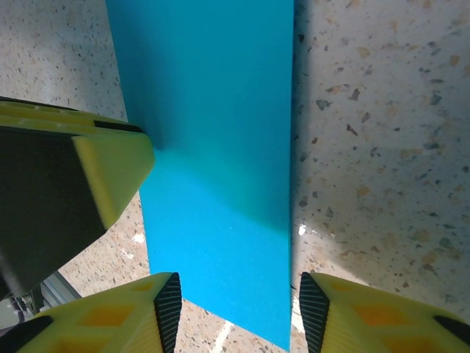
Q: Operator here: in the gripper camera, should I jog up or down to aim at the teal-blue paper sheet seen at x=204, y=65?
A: up
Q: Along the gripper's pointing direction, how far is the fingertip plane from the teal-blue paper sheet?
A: 5.1 cm
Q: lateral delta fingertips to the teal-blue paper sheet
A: left: 1.4 cm
